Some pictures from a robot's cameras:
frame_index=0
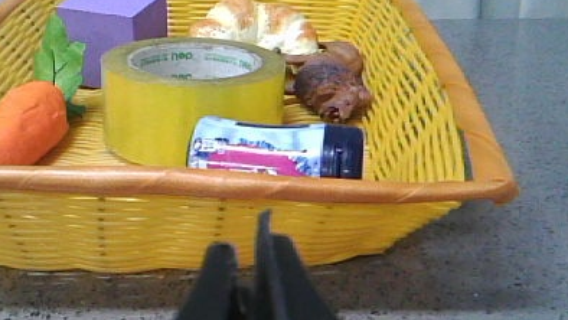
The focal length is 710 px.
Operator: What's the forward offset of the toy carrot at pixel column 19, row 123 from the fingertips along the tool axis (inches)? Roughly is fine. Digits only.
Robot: 10
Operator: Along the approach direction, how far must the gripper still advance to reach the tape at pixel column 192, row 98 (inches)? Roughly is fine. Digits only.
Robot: 10
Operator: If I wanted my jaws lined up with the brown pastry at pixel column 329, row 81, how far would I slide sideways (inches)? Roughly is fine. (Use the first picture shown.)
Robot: right by 2
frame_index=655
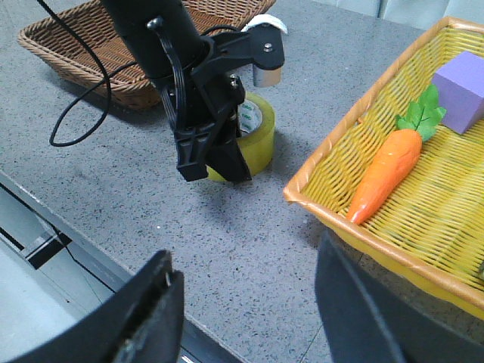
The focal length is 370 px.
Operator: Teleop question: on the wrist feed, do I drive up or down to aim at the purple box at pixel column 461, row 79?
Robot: up
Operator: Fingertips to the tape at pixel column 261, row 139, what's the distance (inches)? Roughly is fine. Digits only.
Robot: 11
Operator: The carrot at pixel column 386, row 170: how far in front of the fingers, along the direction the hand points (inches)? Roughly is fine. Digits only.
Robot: 10
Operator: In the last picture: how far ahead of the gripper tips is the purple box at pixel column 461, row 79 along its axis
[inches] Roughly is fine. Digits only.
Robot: 13
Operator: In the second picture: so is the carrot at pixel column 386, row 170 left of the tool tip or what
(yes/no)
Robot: no
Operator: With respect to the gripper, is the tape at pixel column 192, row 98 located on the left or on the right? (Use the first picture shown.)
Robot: left
